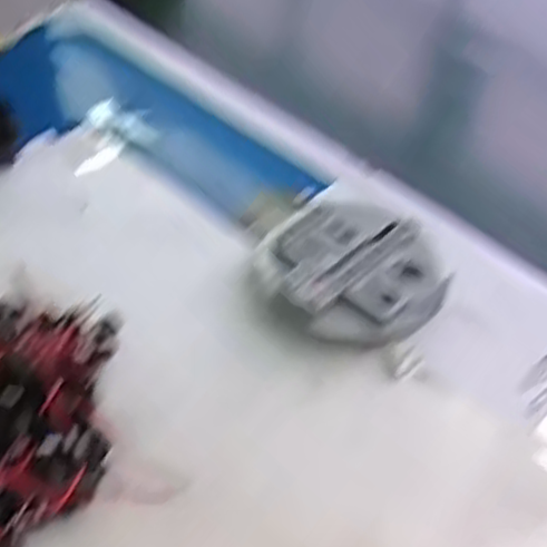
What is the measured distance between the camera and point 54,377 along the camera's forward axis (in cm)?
39.5

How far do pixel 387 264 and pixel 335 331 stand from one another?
51 millimetres

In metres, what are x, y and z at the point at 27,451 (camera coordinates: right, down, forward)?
(-0.115, 0.083, 0.380)

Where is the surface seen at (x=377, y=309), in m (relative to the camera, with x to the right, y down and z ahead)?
(0.055, 0.020, 0.461)

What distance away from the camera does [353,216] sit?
1.650 feet

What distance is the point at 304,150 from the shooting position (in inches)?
23.16

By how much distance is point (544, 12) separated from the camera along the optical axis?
1060 millimetres

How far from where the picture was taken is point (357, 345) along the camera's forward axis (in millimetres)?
459

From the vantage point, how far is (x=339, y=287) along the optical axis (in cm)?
46.8

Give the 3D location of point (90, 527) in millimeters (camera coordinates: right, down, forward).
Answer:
(-86, 119, 379)

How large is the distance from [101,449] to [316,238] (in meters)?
0.172

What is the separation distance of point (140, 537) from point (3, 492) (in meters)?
0.067

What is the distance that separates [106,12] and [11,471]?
420 millimetres

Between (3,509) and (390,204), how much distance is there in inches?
12.11

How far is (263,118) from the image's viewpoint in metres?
0.601

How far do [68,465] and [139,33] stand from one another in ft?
1.239

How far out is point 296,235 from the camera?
1.601 feet

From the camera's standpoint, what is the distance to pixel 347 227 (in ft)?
1.630
